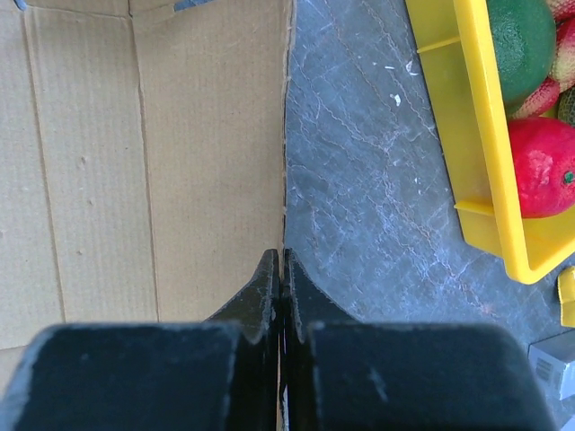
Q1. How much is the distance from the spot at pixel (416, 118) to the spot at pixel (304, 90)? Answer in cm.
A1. 9.5

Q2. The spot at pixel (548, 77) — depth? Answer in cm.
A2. 25.3

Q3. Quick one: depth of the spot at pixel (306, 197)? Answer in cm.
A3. 24.3

